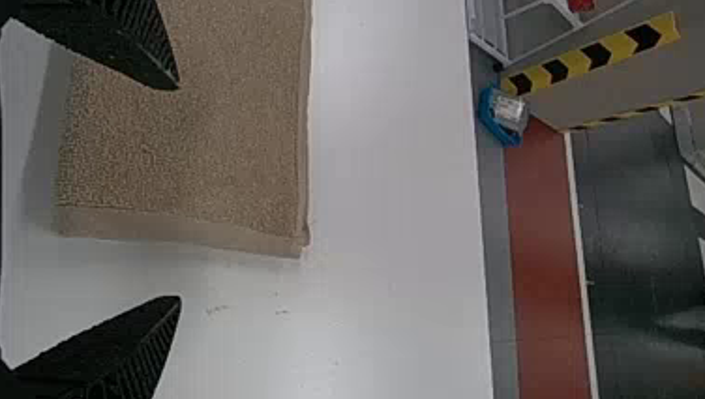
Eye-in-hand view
viewer distance to the point at 450,295 (mm): 428
estimated depth of the point at 449,199 (mm): 453
closest to lens, the point at 623,66 or the point at 649,259: point at 623,66
further back: the point at 272,246 or the point at 119,250: point at 272,246
the point at 542,398 z distance from camera (mm): 2088
true distance the point at 649,259 to the point at 450,295 (mm): 4161
straight-line distance the point at 542,398 to the point at 272,246 (mm): 2281
